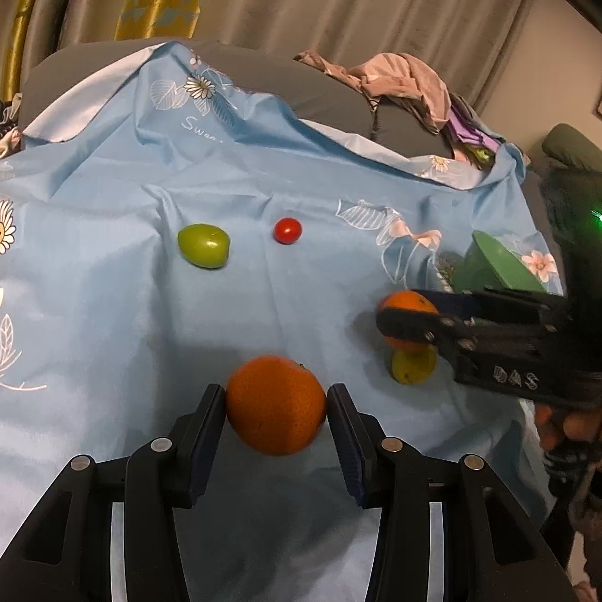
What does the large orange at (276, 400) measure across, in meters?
~0.038 meters
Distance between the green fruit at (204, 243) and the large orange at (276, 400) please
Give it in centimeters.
~14.3 centimeters
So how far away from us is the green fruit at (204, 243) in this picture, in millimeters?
~202 millimeters
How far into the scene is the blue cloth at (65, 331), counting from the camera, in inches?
~5.7 inches
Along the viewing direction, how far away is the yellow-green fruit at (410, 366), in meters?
~0.186 meters
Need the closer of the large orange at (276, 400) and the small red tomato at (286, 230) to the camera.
the large orange
